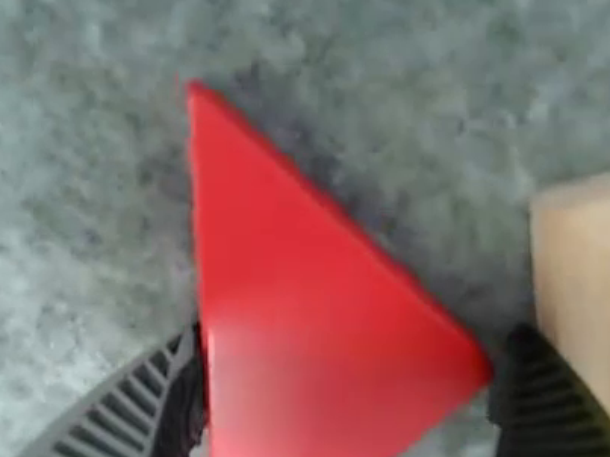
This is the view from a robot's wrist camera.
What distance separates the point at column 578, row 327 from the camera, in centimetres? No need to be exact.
11cm

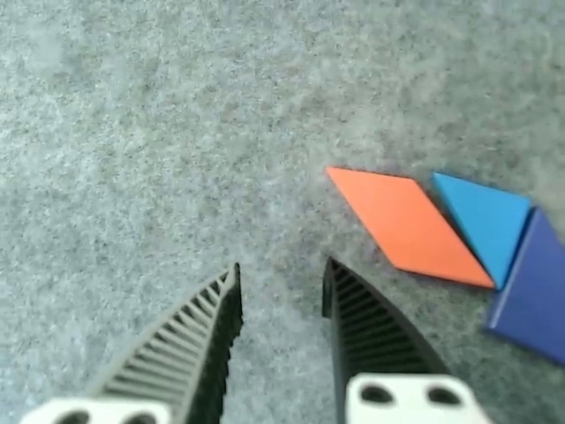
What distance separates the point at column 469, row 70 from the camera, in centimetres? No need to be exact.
16cm

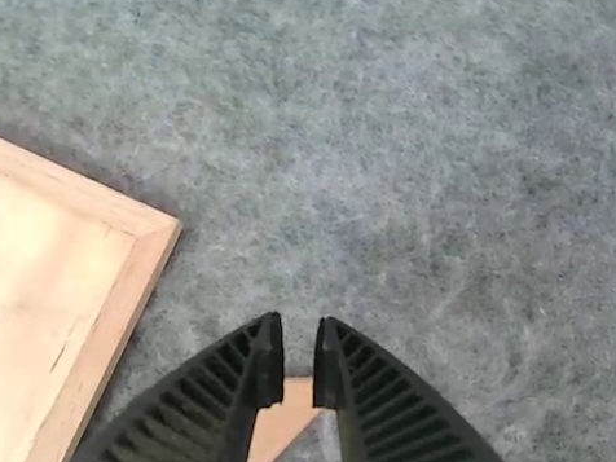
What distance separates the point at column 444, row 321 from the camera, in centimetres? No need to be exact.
19cm

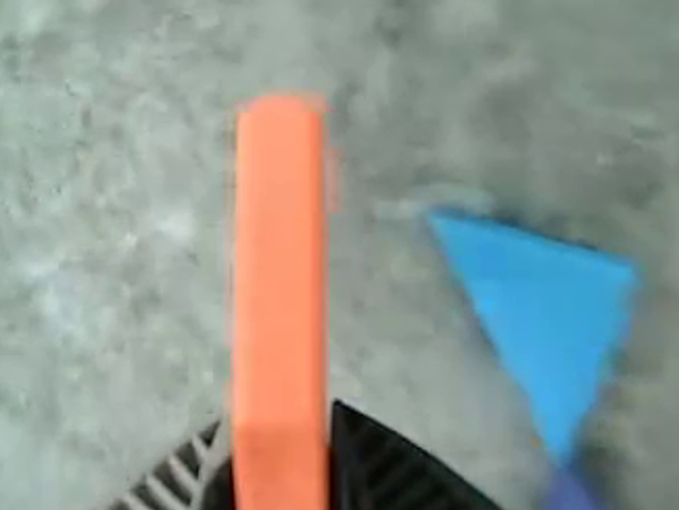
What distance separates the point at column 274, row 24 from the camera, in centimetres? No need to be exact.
15cm

